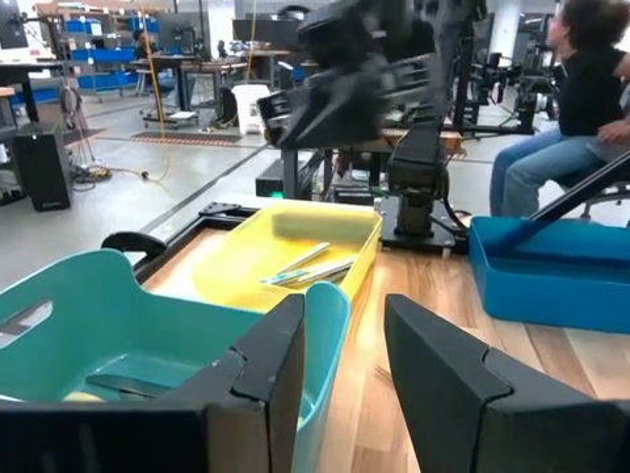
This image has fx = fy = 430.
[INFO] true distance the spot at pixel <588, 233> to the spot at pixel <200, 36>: 525 centimeters
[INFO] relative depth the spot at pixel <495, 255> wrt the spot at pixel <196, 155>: -385 centimeters
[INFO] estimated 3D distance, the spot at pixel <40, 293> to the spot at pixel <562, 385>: 41 centimeters
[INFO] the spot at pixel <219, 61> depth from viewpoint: 504 centimeters
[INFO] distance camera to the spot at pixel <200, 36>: 498 centimeters
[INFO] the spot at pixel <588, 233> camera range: 62 centimeters
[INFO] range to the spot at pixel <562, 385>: 6 centimeters
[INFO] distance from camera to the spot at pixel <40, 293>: 36 centimeters
